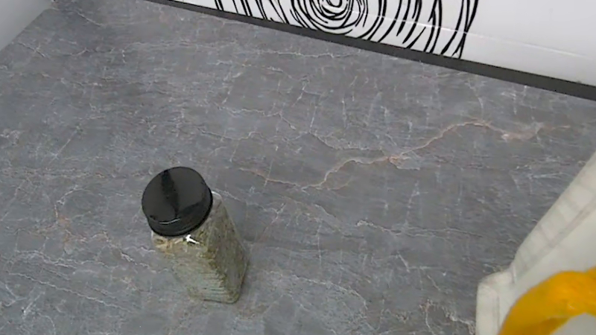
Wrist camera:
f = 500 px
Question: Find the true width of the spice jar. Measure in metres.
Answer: 0.049 meters

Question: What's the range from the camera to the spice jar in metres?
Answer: 0.309 meters

